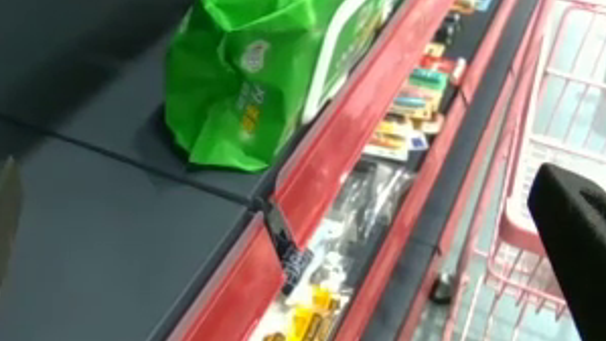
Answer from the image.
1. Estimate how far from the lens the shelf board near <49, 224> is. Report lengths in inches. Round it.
14 inches.
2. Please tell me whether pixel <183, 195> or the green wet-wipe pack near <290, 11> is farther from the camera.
Pixel <183, 195>.
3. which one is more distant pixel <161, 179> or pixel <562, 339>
Pixel <562, 339>.
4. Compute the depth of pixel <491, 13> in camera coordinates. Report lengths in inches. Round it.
56 inches.
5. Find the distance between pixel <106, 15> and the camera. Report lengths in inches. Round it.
21 inches.
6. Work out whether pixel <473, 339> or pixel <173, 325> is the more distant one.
Pixel <473, 339>.
